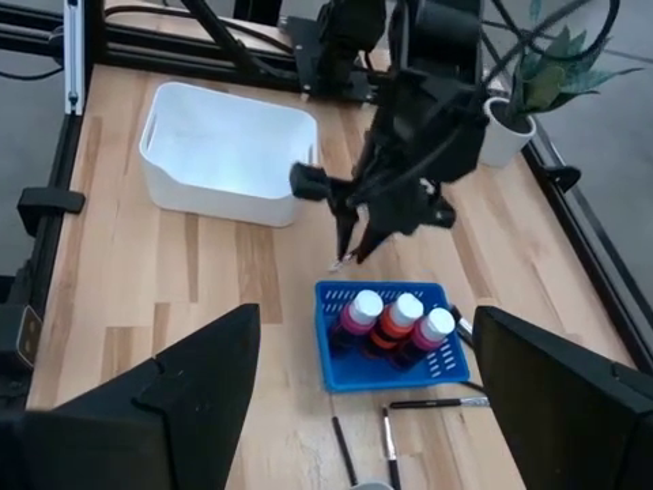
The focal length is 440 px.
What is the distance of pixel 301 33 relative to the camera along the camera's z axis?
0.79 metres

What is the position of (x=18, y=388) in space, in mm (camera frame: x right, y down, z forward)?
(-265, 124, 377)

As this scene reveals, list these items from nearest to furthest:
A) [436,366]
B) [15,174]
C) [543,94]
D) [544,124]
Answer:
1. [436,366]
2. [543,94]
3. [15,174]
4. [544,124]

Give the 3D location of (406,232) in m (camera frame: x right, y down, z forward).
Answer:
(0.076, -0.012, 0.422)

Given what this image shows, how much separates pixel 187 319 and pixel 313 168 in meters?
0.20

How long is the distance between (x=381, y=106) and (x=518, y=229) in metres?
0.39

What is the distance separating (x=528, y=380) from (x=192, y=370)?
6.0cm

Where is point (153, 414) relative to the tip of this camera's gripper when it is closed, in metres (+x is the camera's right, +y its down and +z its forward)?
(-0.033, 0.003, -0.052)

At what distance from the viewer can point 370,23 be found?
637 millimetres

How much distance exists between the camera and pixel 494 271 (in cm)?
63.0

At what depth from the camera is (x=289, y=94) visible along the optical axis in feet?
2.36

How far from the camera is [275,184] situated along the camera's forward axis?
59.6 cm

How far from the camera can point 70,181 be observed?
511mm

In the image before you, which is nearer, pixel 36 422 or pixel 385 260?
pixel 36 422

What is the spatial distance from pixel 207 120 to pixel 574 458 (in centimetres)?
54.6

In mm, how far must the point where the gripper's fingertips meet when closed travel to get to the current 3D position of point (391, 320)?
331

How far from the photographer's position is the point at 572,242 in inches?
28.13

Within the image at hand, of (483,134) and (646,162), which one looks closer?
(483,134)

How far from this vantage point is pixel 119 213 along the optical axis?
50.6 cm

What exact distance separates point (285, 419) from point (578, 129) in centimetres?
305.5

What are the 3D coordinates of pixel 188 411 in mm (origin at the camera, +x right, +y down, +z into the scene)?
(-21, 25, 66)

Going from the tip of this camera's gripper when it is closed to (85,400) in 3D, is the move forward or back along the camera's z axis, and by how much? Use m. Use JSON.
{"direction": "back", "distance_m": 0.049}

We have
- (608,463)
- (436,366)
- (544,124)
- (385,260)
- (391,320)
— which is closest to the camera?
(608,463)

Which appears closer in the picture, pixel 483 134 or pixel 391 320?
pixel 483 134

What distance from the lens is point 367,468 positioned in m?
0.43

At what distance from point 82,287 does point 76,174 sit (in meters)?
0.15

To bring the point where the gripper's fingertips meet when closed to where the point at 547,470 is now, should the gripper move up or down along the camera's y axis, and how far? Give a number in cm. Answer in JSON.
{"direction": "down", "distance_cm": 2.0}
